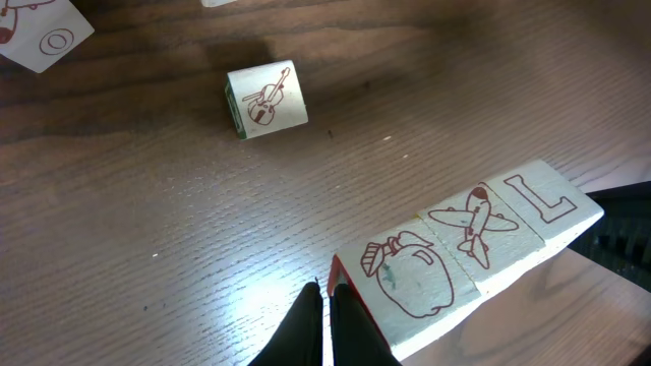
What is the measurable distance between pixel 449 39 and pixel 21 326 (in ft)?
0.917

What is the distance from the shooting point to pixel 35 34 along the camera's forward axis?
0.406 ft

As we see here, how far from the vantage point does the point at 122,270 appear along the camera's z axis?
16.1 cm

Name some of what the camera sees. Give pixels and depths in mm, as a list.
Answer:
- violin cube [267,99]: 149 mm
- apple [417,280]: 88 mm
- plane [473,226]: 100 mm

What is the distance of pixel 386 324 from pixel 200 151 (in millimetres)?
129

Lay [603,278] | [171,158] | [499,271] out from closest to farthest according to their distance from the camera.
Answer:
[499,271] < [171,158] < [603,278]

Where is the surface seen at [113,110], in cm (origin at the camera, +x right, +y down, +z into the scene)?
(-10.0, -3.4, 15.3)

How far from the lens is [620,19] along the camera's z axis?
0.278 metres

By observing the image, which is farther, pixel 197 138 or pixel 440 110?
pixel 440 110

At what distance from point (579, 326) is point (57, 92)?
0.419m

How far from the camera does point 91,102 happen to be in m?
0.150

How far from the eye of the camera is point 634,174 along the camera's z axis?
12.05 inches

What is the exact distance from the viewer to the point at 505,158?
0.245 meters

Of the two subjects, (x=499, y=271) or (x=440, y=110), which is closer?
(x=499, y=271)

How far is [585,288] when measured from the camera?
0.972 feet

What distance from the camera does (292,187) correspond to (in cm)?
18.8

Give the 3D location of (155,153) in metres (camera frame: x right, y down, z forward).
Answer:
(-0.085, -0.015, 0.161)

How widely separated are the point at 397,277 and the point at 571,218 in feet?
0.213
